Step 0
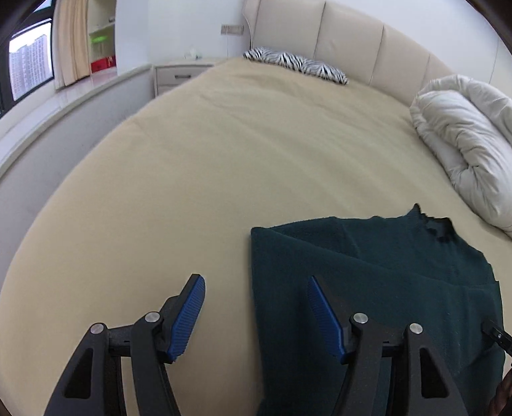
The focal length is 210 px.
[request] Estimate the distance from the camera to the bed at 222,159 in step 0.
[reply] 238 millimeters
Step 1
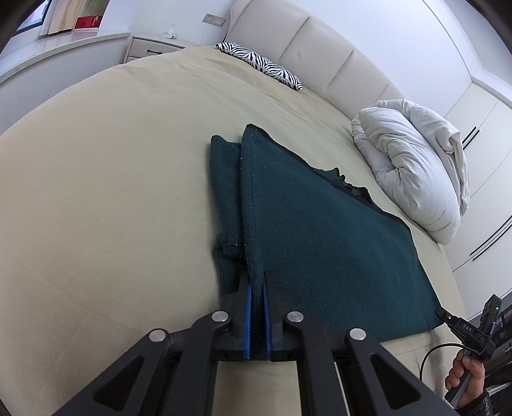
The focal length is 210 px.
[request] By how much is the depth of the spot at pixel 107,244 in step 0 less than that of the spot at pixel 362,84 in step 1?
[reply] 1160 millimeters
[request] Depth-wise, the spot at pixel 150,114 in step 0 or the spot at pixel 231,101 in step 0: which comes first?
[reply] the spot at pixel 150,114 in step 0
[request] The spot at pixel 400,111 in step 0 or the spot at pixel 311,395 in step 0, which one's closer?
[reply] the spot at pixel 311,395 in step 0
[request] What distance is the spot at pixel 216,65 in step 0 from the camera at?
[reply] 717 millimeters
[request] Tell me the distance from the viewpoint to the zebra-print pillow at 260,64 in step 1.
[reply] 1002 millimeters
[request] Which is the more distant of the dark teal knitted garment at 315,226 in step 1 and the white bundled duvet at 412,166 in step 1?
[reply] the white bundled duvet
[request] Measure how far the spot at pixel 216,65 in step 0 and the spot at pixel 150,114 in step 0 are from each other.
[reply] 598 millimeters
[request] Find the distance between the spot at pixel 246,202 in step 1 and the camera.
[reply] 164 millimeters
